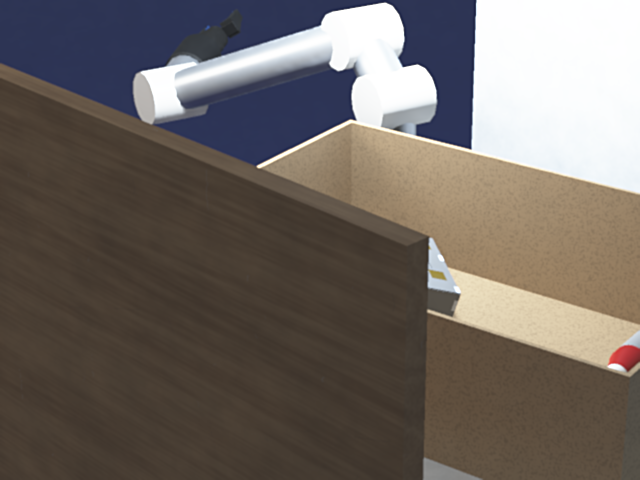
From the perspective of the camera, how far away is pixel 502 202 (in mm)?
1997

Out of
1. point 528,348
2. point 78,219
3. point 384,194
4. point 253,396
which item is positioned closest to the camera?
point 253,396

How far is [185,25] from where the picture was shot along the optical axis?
5.863m

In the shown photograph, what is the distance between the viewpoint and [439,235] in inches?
81.69

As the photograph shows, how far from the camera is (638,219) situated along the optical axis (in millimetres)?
1888

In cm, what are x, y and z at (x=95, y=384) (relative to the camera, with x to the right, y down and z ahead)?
(-18.2, 11.7, 131.0)

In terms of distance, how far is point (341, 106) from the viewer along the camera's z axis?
507.7cm

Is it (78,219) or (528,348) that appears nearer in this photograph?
(78,219)

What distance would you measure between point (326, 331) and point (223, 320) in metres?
0.111

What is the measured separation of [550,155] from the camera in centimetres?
227.3

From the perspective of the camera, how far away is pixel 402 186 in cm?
208.4

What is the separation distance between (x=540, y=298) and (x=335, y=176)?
1.025ft

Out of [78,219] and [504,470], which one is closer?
[78,219]

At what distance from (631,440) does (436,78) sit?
3.853 meters

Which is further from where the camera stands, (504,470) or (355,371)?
(504,470)

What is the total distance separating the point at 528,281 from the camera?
2.015 metres

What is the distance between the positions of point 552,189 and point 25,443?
0.786 metres

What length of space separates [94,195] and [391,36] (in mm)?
986

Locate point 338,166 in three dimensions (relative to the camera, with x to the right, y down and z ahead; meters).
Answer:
(0.024, -0.096, 2.098)

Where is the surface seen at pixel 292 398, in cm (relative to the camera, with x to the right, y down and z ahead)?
(-1.9, 11.0, 111.9)

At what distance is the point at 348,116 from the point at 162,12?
1307mm

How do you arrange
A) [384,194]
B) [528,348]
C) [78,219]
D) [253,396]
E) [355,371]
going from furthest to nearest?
1. [384,194]
2. [528,348]
3. [78,219]
4. [253,396]
5. [355,371]

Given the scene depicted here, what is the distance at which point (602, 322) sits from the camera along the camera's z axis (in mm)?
1944
